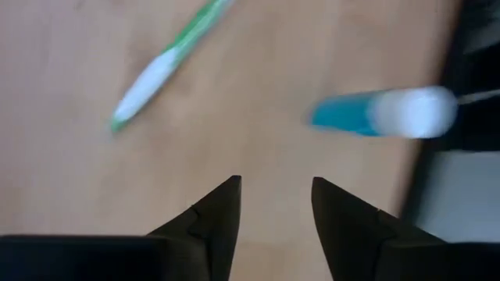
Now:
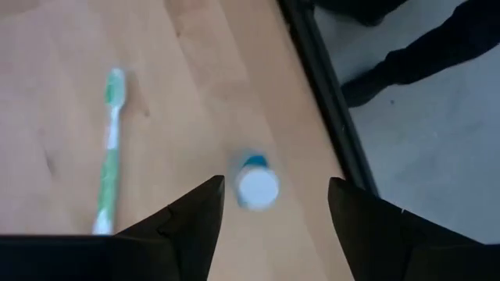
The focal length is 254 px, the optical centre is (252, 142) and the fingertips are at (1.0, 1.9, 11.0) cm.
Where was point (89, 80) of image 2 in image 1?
out of view
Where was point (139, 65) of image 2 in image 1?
out of view
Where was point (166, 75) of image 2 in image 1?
out of view
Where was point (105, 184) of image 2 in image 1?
[192, 26]
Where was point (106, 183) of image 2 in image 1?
[193, 26]
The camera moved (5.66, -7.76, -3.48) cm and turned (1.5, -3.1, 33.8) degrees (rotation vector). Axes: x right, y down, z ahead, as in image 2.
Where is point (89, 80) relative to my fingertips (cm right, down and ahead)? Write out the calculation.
Same point in image 1: out of view, so can't triangulate
Estimated depth ~ 21.3 cm
Right of the camera ~ -13.8 cm
Down from the camera ~ -5.4 cm
From the fingertips = (right, down, depth) - fingertips = (-13.8, -5.4, 21.3) - (1.0, 1.9, 11.0) = (-14.8, -7.3, 10.3) cm
Between the fingers? no
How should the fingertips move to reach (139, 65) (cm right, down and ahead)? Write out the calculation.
Same point in image 1: out of view, so can't triangulate
Estimated depth ~ 21.8 cm
Right of the camera = (x - centre x) * depth / focal length = (139 - 252) * 21.8 / 254 = -9.7 cm
Down from the camera = (y - centre y) * depth / focal length = (65 - 142) * 21.8 / 254 = -6.6 cm
From the fingertips = (right, down, depth) - fingertips = (-9.7, -6.6, 21.8) - (1.0, 1.9, 11.0) = (-10.7, -8.5, 10.8) cm
Between the fingers? no
